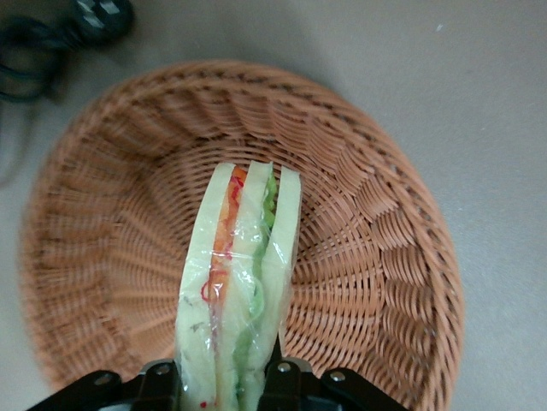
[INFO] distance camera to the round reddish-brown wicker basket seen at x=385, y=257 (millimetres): 212
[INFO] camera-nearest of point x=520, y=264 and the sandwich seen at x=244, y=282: sandwich seen at x=244, y=282
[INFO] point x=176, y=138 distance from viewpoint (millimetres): 230
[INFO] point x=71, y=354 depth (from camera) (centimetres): 24.9
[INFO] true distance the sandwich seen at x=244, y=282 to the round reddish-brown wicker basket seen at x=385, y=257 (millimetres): 120
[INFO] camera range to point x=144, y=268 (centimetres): 25.5
